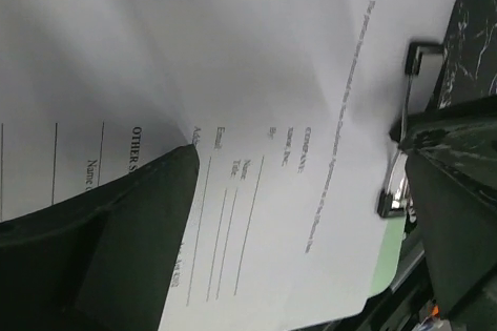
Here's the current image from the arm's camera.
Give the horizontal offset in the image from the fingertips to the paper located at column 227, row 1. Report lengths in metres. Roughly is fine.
left by 0.03 m
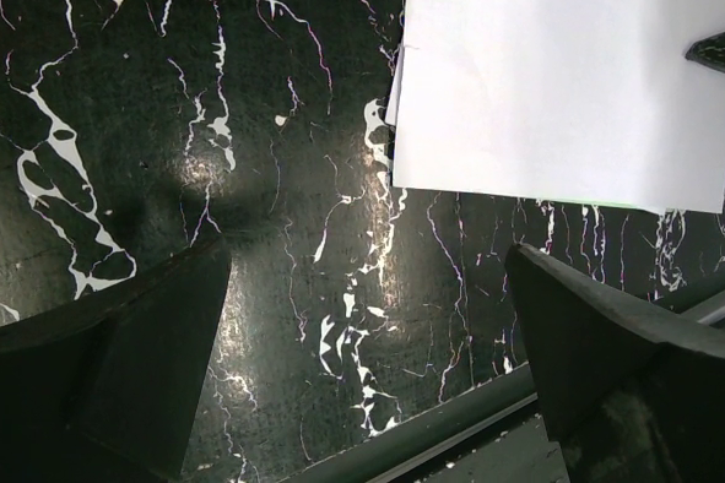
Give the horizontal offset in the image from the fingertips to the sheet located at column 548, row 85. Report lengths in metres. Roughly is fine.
right by 0.13 m
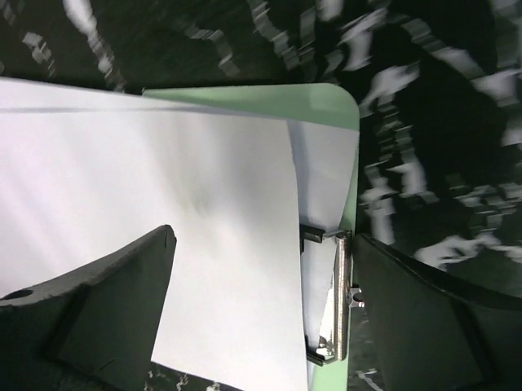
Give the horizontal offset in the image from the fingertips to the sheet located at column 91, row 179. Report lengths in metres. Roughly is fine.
left by 0.10 m
